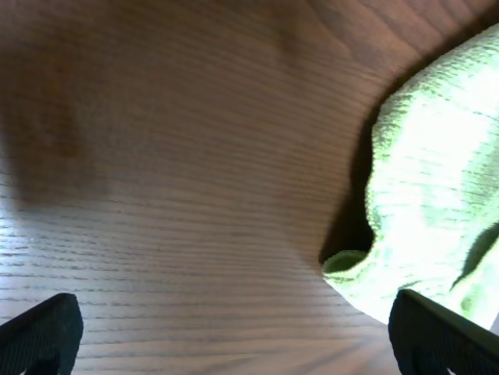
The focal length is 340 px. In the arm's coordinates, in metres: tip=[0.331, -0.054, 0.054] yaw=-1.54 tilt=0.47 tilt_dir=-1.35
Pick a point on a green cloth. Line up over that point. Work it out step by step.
Green cloth: at (463, 196)
Going straight down, the gripper lands at: (159, 214)
Gap right in the image ≈ 0.216 m
Gap up in the image ≈ -0.026 m (as if seen from straight overhead; perspective puts the point's pixel above the landing spot)
Image right, in the arm's axes = (cos(yaw), sin(yaw)) = (cos(-1.54), sin(-1.54)) = (0.031, -1.000)
Image up, in the arm's axes = (-sin(yaw), cos(yaw)) = (1.000, 0.031)
Move = gap right * image right + gap up * image up = 0.216 * (0.031, -1.000) + (-0.026) * (1.000, 0.031) = (-0.019, -0.217) m
Target = tip + move = (0.331, -0.054) + (-0.019, -0.217) = (0.312, -0.271) m
Length of the move = sqrt((-0.019)^2 + (-0.217)^2) = 0.218 m
Lined up to begin with (within 0.02 m)? 0.218 >= 0.02, so no
